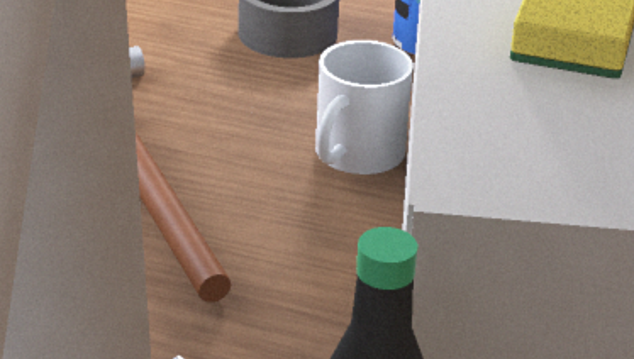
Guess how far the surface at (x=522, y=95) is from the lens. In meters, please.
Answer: 0.98m
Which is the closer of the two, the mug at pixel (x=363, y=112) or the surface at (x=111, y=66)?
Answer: The surface at (x=111, y=66)
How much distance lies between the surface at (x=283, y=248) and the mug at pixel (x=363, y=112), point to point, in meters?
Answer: 0.13m
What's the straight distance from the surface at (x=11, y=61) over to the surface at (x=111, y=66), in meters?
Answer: 0.15m
